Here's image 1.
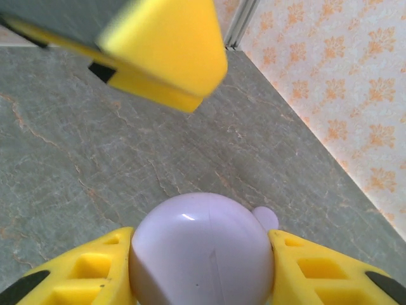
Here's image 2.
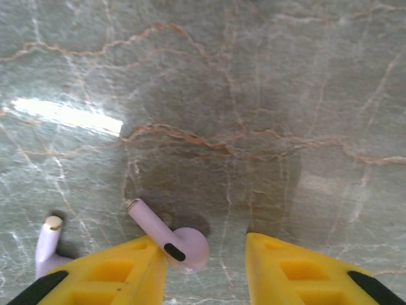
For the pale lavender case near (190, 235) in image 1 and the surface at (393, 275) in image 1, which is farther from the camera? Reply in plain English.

The surface at (393, 275) in image 1, I'd say.

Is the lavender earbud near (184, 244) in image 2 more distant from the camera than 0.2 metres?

No.

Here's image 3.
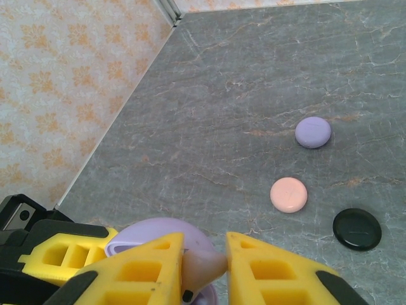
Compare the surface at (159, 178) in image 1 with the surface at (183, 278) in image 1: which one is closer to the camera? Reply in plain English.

The surface at (183, 278) in image 1 is in front.

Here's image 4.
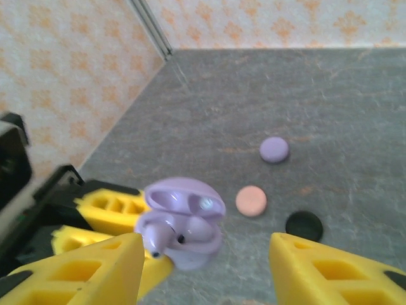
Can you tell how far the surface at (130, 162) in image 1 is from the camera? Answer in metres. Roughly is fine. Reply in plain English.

That's 0.39 metres.

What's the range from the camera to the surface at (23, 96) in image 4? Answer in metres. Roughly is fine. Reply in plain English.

It's about 0.59 metres away.

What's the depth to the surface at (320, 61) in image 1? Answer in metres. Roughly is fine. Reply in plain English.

Around 0.59 metres.

